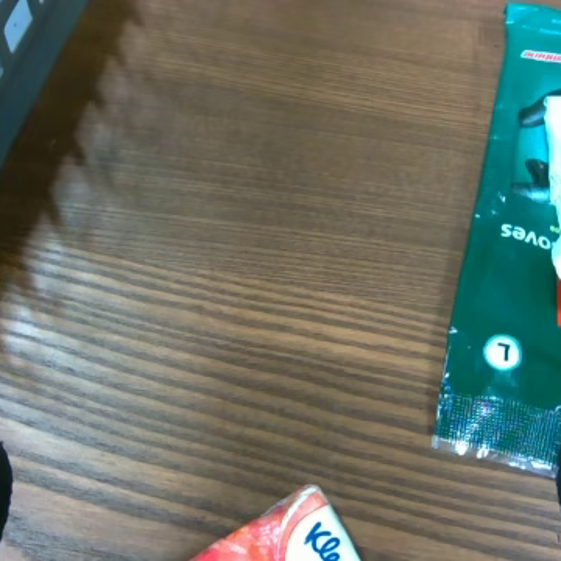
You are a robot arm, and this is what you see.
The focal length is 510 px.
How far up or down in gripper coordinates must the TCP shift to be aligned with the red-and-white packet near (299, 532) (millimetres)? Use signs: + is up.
-82
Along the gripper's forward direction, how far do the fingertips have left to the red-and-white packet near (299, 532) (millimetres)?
48
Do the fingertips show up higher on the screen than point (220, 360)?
no
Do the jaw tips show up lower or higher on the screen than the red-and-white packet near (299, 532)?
higher
